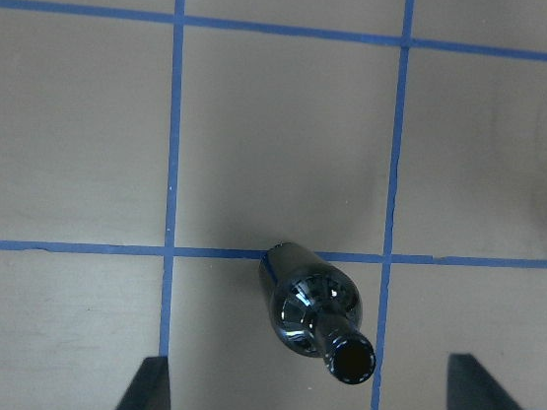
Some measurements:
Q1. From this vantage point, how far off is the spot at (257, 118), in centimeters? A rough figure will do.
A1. Roughly 49 cm from the viewpoint.

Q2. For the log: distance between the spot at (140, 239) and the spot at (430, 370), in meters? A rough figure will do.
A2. It's about 0.36 m.

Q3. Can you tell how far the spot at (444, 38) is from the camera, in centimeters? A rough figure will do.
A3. Estimated at 50 cm.

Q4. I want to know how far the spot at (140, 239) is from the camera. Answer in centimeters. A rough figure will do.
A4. Roughly 48 cm from the viewpoint.

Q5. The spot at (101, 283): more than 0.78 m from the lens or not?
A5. Nope

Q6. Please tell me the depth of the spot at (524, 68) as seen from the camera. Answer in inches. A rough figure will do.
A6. The depth is 20 in.

